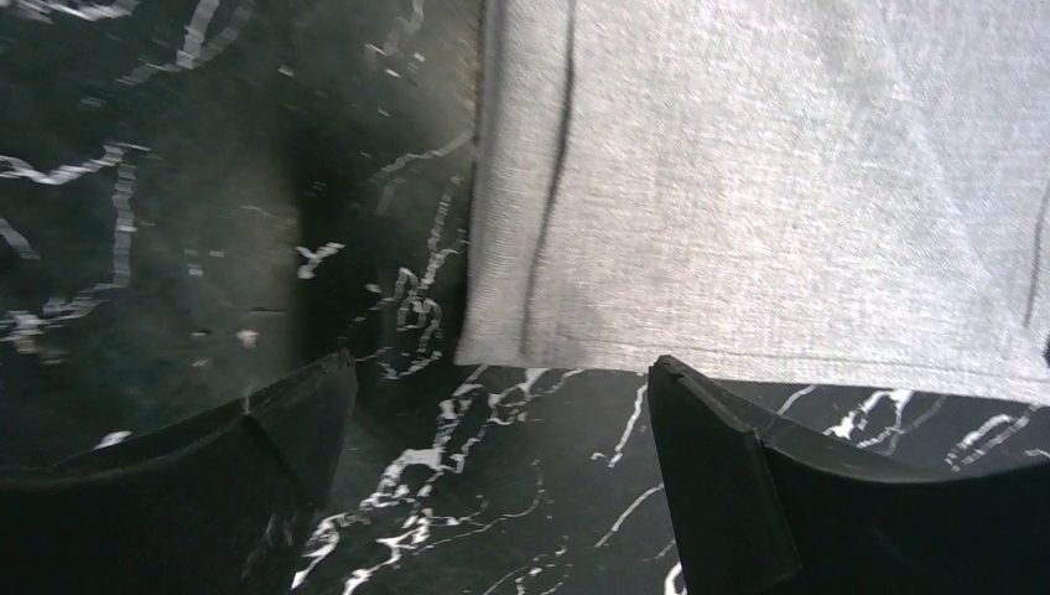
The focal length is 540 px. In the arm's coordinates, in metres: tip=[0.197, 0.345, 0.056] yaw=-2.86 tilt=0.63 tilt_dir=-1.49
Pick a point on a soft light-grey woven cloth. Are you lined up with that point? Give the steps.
Soft light-grey woven cloth: pixel (763, 167)
Where the gripper would land, going straight down: (487, 334)
Gap right in the image: about 0.096 m
Gap up in the image: about 0.054 m
Image right, in the arm's axes = (cos(yaw), sin(yaw)) = (cos(-2.86), sin(-2.86)) = (-0.961, -0.278)
Image up, in the arm's axes = (-sin(yaw), cos(yaw)) = (0.278, -0.961)
Move = gap right * image right + gap up * image up = 0.096 * (-0.961, -0.278) + 0.054 * (0.278, -0.961) = (-0.077, -0.079) m
Goal = tip + move = (0.197, 0.345) + (-0.077, -0.079) = (0.120, 0.266) m
Length of the move = sqrt((-0.077)^2 + (-0.079)^2) = 0.110 m
Lined up (within 0.02 m)? 0.110 >= 0.02, so no
